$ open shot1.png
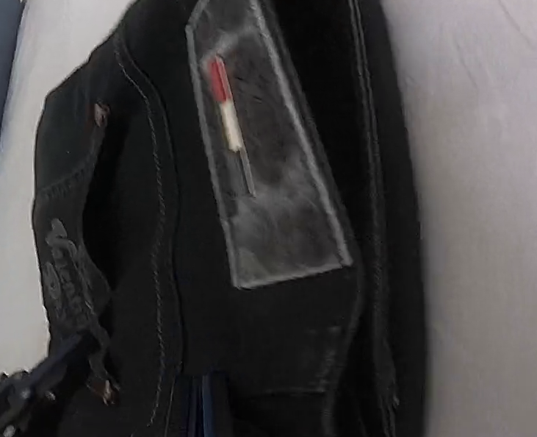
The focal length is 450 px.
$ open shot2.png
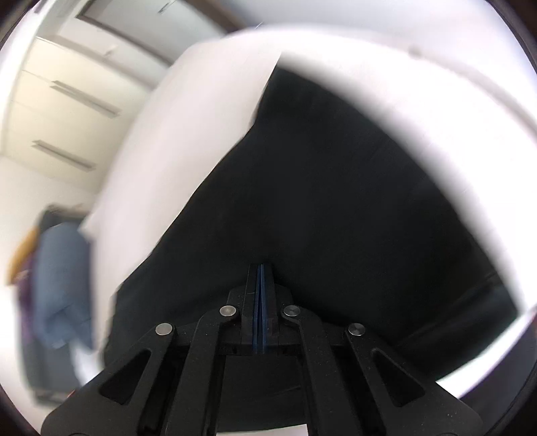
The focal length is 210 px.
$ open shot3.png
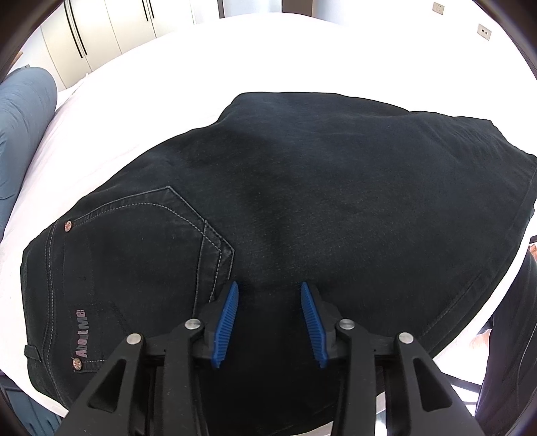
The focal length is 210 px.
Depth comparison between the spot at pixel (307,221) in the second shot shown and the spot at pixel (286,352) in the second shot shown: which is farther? The spot at pixel (307,221) in the second shot shown.
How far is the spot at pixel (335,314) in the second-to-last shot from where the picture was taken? ~95mm.
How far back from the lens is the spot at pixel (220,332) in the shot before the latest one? ~69mm.
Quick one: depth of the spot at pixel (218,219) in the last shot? ~134mm.
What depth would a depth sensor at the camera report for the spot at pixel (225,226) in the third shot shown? ~132mm.
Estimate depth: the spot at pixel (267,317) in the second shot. ~78mm.
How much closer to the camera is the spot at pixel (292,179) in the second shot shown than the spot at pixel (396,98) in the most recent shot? 132mm.
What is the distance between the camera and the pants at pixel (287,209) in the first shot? ~111mm.
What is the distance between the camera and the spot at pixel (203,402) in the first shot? ~104mm.
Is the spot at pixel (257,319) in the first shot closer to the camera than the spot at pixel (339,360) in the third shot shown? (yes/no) No.
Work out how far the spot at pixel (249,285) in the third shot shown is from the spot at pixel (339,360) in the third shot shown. ~71mm.
